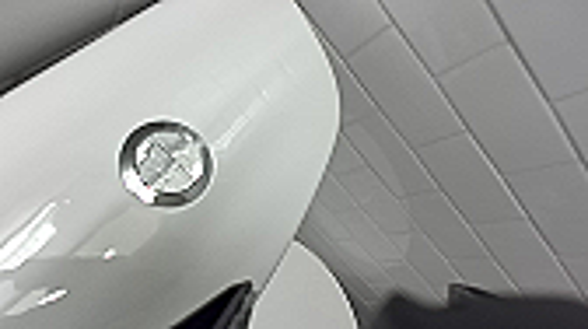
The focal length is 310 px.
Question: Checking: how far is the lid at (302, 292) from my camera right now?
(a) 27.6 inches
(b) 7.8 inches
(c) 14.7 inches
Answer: a

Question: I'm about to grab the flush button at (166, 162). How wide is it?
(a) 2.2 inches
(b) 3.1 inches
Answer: a

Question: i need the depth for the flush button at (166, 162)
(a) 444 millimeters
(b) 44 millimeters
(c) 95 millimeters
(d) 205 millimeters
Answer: d

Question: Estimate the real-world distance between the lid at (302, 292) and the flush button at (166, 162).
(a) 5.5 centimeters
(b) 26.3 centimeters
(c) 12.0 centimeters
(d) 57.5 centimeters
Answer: d

